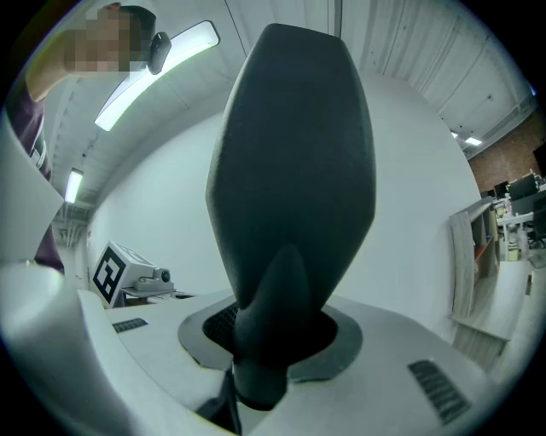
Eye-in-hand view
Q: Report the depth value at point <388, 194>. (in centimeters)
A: 51.2 cm
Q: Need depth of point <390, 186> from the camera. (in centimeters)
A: 51.6 cm
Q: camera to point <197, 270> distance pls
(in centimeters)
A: 62.4 cm
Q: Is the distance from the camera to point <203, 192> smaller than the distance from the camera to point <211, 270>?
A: No
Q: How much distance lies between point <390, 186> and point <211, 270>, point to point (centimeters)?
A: 102.5 cm
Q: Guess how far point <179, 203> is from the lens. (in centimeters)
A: 72.7 cm
